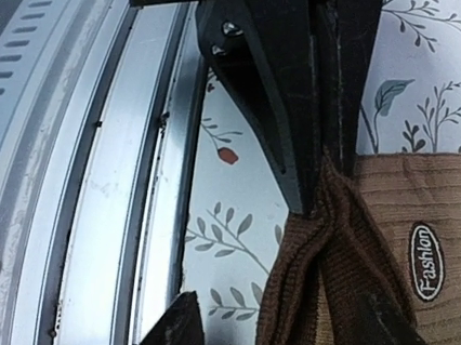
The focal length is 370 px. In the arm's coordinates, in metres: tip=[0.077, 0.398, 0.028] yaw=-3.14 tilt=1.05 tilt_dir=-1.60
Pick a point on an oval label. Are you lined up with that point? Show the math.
Oval label: at (427, 271)
Going straight down, the gripper lands at: (278, 309)
Gap right in the image ≈ 0.051 m
Gap up in the image ≈ 0.009 m
Image right, in the arm's axes = (cos(yaw), sin(yaw)) = (cos(-3.14), sin(-3.14)) = (-1.000, -0.002)
Image up, in the arm's axes = (-sin(yaw), cos(yaw)) = (0.002, -1.000)
Move = gap right · image right + gap up · image up = 0.051 · (-1.000, -0.002) + 0.009 · (0.002, -1.000) = (-0.051, -0.009) m
Goal = tip + move = (0.077, 0.398) + (-0.051, -0.009) = (0.026, 0.389) m
Length of the move = √((-0.051)² + (-0.009)²) = 0.052 m
Lined up (within 0.02 m)? 0.052 ≥ 0.02, so no
